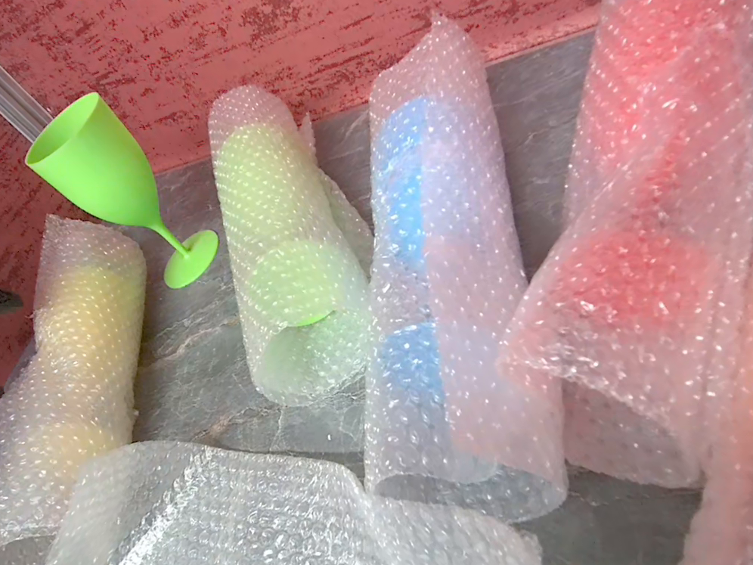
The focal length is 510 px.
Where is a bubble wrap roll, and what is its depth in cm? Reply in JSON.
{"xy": [62, 416], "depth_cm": 39.0}
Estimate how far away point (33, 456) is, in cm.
36.6
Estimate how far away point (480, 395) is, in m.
0.214
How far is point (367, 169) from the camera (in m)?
0.484
